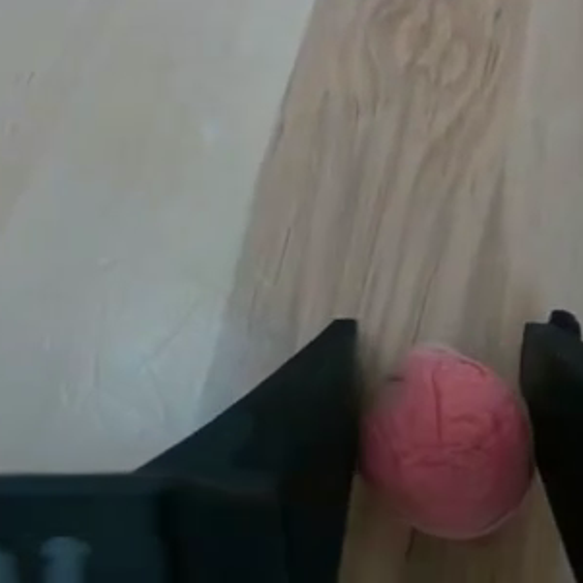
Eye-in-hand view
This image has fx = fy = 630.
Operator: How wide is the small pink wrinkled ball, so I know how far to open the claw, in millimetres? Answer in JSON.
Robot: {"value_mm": 26}
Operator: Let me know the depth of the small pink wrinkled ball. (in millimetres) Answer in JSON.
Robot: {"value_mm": 89}
